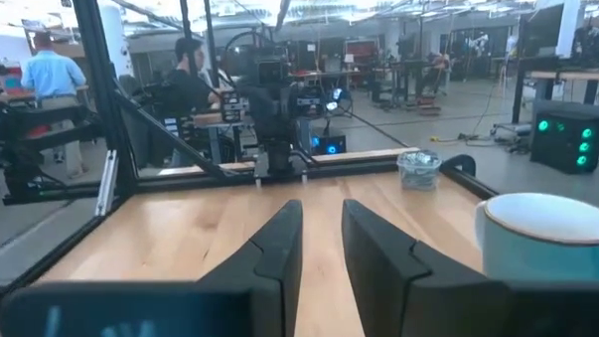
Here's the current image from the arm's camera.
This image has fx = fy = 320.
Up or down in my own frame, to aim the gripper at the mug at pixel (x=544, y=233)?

To aim directly at the mug at pixel (x=544, y=233), the end effector must shift, in its own frame, down.

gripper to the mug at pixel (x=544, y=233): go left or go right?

The side of the gripper that the mug at pixel (x=544, y=233) is on is the right.

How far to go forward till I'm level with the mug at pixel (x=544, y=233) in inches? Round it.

Along where the gripper points, the separation between its tips and the mug at pixel (x=544, y=233) is 5 inches.

